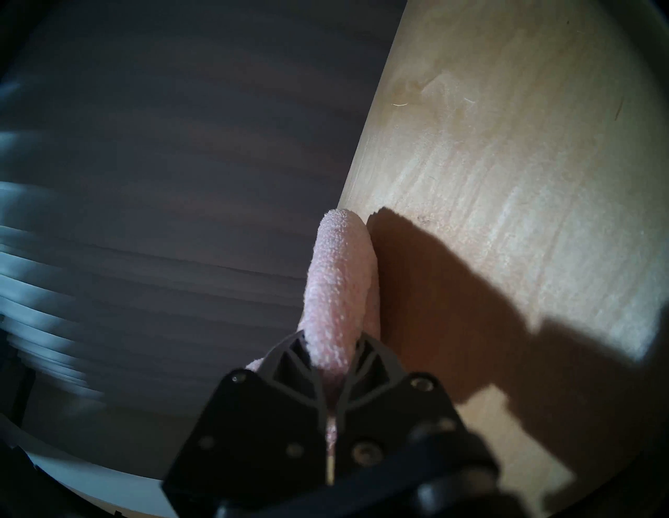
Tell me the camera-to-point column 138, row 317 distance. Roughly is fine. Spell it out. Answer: forty-six inches
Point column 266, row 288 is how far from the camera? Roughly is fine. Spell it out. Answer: forty-five inches
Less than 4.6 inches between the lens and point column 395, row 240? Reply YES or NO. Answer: NO
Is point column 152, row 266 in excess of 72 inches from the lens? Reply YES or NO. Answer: NO
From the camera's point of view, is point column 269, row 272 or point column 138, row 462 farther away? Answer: point column 138, row 462
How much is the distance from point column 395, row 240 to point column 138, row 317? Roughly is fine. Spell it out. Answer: fifty-six inches
